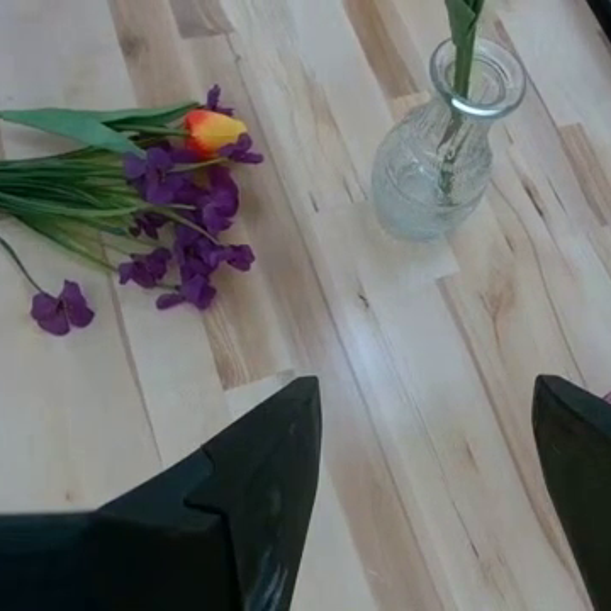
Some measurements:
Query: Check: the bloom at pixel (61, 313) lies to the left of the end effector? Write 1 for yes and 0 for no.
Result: 1
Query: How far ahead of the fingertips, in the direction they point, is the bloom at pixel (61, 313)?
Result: ~8.1 inches.
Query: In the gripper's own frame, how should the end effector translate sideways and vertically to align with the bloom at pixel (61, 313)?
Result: 7.8 inches left / 2.4 inches down.
